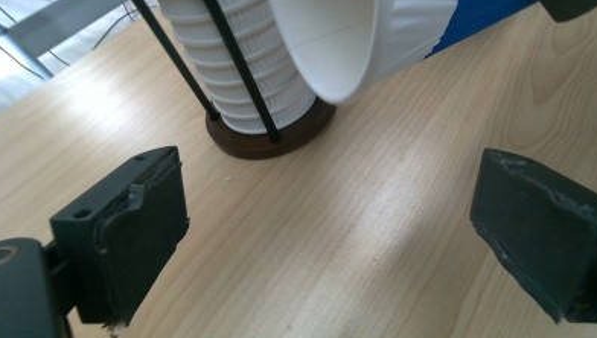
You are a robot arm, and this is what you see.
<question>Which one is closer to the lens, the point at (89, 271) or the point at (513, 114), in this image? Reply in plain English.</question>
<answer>The point at (89, 271), it seems.</answer>
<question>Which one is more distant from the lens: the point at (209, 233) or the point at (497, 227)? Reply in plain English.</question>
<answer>Probably the point at (209, 233).</answer>
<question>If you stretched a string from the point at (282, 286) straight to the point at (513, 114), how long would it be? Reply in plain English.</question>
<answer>About 0.184 m.</answer>
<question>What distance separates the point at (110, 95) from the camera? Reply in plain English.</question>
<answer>0.356 m or so.</answer>
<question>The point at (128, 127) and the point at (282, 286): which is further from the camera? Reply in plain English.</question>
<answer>Farther: the point at (128, 127)</answer>
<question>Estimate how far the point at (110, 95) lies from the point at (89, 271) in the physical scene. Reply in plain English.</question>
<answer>Close to 0.346 m.</answer>
